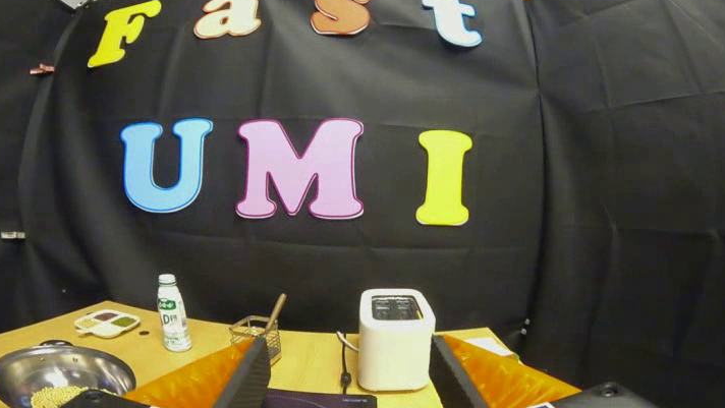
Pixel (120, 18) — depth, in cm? 84.8 cm
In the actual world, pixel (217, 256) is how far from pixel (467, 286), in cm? 78.3 cm
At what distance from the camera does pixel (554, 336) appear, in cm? 88.2 cm
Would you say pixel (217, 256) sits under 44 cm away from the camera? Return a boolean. false
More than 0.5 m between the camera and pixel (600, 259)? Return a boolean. true
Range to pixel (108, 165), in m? 0.829 m
